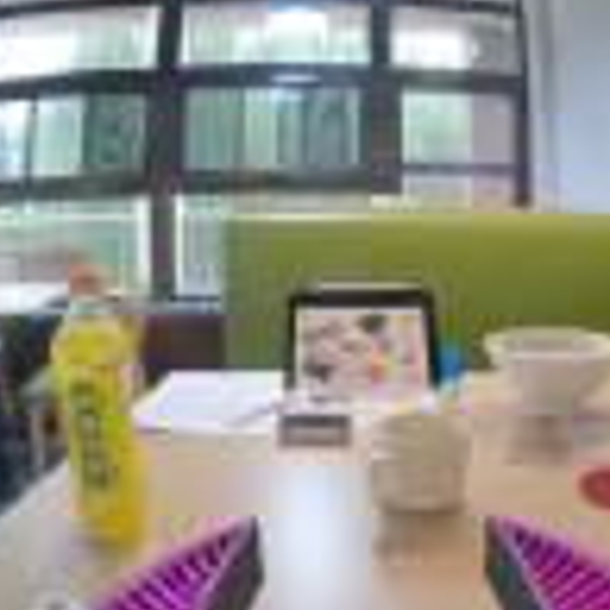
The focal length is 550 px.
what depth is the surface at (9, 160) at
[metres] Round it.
Approx. 3.0 m

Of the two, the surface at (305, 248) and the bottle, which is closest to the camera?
The bottle

